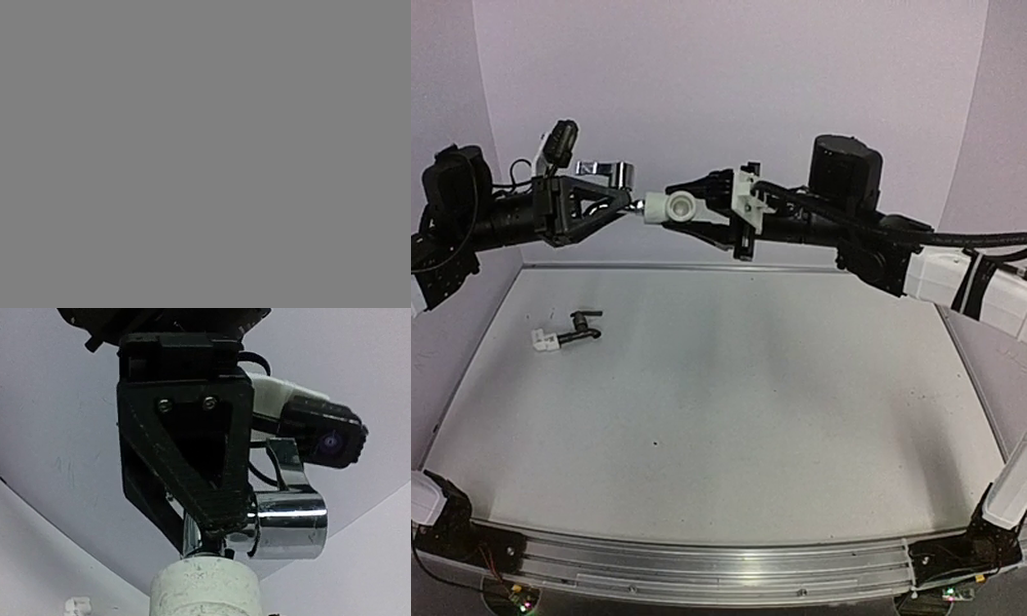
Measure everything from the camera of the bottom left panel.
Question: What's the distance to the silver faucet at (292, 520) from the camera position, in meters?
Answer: 0.131

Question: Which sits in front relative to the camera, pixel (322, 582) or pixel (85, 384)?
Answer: pixel (85, 384)

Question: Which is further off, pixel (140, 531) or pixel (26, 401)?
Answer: pixel (140, 531)

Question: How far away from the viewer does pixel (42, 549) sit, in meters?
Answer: 0.607

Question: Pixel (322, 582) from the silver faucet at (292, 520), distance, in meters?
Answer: 0.652

